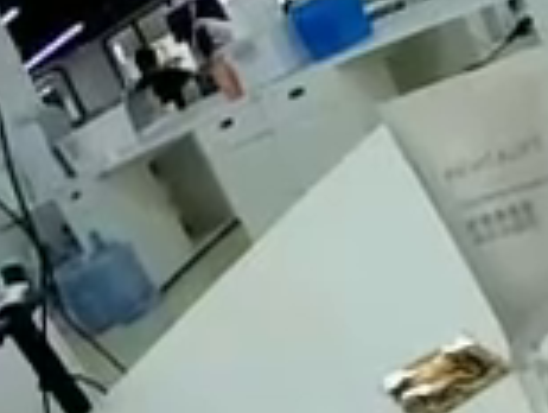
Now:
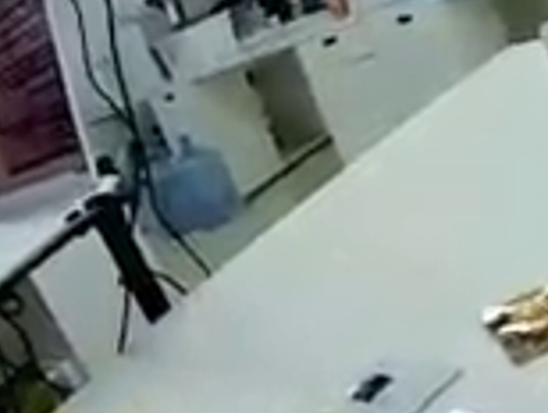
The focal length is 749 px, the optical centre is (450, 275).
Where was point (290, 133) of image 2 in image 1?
[198, 219]
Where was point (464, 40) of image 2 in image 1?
[359, 105]
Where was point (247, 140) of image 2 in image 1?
[158, 230]
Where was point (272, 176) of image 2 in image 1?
[184, 263]
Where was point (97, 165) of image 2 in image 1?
[3, 275]
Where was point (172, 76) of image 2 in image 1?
[76, 173]
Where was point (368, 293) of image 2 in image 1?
[276, 374]
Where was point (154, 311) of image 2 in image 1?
out of view
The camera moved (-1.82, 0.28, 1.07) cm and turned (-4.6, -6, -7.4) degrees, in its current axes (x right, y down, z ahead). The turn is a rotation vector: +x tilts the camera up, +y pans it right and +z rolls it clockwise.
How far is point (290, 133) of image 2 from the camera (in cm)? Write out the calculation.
Same point in image 1: (198, 219)
Lens distortion: too large to triangulate
Estimated depth ≈ 403.1 cm
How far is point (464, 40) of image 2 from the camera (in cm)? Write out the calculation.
Same point in image 1: (359, 105)
Lens distortion: too large to triangulate
Estimated depth ≈ 271.9 cm
